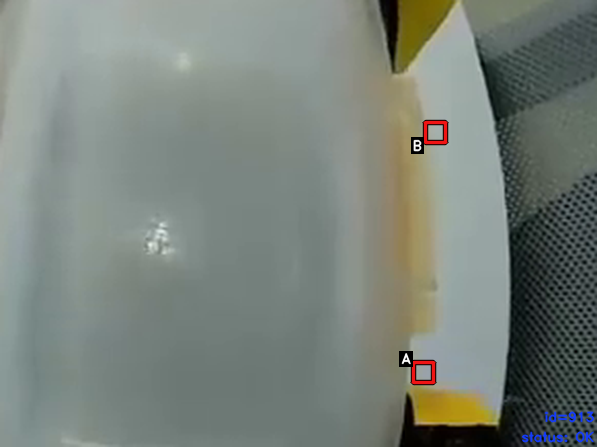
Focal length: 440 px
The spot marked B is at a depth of 0.195 meters.
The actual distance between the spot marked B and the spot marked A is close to 0.106 meters.
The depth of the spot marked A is 0.175 meters.
